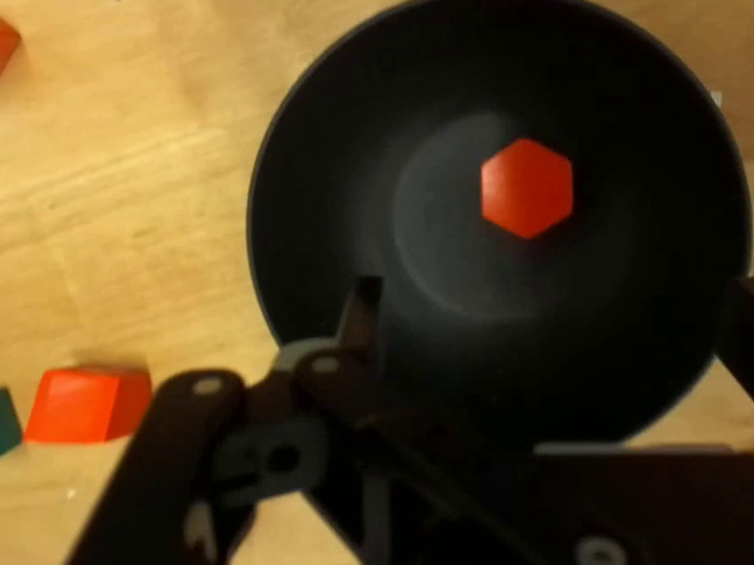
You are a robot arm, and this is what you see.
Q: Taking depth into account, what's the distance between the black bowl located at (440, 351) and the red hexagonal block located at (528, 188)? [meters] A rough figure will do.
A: 0.09 meters.
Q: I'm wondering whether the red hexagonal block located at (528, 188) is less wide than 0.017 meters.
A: No.
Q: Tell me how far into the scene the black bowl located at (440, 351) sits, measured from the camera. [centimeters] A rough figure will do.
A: 29 centimeters.
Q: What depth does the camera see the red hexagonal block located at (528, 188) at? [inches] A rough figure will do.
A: 10 inches.
